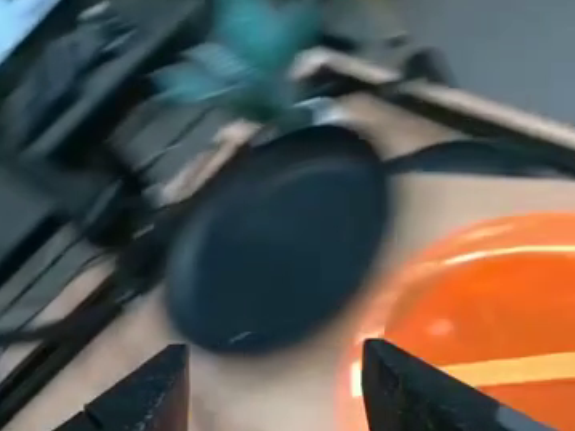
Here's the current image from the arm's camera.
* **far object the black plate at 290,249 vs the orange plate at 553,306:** the black plate
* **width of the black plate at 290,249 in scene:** 17.2 centimeters
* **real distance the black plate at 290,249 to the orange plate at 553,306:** 15.8 centimeters
